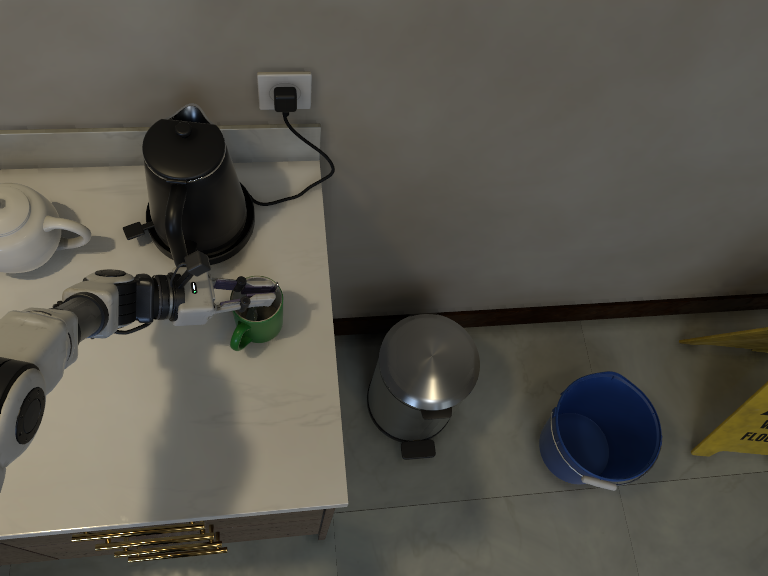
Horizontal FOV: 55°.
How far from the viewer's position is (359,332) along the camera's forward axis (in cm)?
217.3

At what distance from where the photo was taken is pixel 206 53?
3.545 feet

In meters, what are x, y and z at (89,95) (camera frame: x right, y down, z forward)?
(-0.456, -0.298, 1.136)

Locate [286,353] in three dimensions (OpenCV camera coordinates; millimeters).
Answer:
(-158, 106, 1186)

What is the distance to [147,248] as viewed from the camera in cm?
123.7

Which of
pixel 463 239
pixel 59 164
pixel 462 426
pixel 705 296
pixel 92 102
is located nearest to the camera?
pixel 92 102

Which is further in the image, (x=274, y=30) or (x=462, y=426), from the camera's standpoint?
(x=462, y=426)

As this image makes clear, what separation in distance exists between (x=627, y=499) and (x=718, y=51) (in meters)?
1.32

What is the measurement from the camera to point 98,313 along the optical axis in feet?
2.95

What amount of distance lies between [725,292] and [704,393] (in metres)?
0.31

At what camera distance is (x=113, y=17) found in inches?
39.37

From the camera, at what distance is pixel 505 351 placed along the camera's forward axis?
2215 millimetres

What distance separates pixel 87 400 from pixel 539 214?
1.01m

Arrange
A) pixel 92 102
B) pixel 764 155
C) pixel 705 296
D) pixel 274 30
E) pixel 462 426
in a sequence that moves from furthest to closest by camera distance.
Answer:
pixel 705 296 > pixel 462 426 > pixel 764 155 > pixel 92 102 > pixel 274 30

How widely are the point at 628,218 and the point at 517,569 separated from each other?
3.180 ft

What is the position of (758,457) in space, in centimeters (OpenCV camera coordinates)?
(110.3, 49.9, 216.2)

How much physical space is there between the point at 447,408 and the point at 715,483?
36.35 inches

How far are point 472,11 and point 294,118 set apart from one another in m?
0.35

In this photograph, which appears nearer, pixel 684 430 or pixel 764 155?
pixel 764 155

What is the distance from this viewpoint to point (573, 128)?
1355 mm

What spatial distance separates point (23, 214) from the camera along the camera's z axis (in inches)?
43.52

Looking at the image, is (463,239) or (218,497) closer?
(218,497)

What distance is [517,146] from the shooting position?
1.39m
